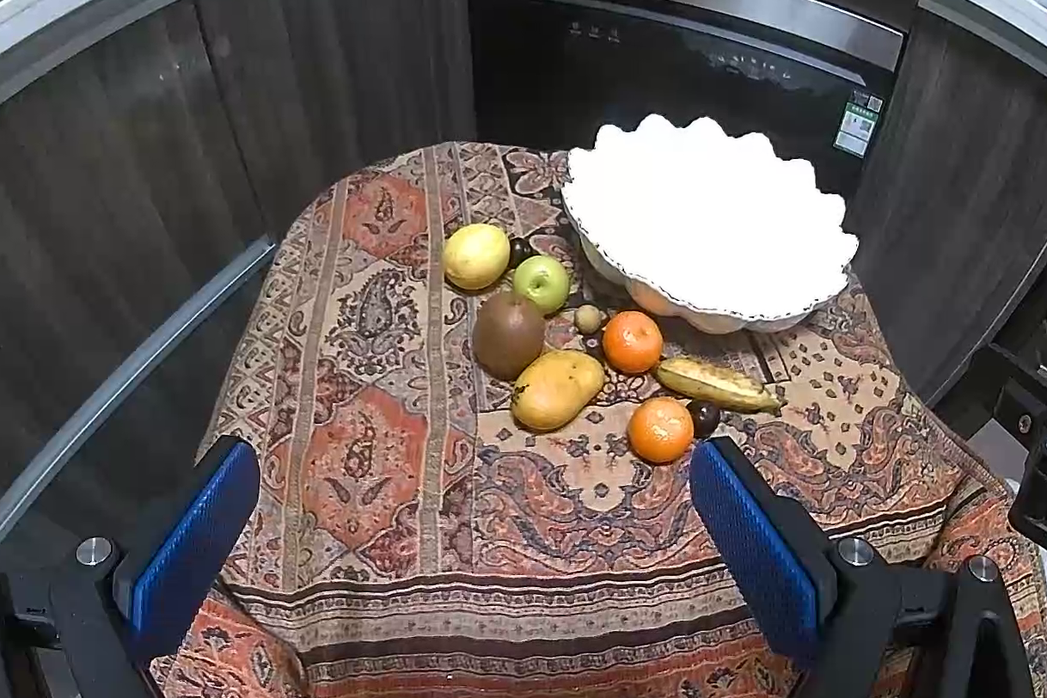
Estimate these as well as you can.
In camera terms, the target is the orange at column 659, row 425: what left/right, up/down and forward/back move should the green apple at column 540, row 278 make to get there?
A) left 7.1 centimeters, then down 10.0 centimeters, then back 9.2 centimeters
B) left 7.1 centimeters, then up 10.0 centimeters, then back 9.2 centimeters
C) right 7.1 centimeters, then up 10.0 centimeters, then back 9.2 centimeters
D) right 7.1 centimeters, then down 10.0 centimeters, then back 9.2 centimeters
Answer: D
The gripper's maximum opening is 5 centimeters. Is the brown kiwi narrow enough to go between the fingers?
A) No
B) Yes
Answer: A
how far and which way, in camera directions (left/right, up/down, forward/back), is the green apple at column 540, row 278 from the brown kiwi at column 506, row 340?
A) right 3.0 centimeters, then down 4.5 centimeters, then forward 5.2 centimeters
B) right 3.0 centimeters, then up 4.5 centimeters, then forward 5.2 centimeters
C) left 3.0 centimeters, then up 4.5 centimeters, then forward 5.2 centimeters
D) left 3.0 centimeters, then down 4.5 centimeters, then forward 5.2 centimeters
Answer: B
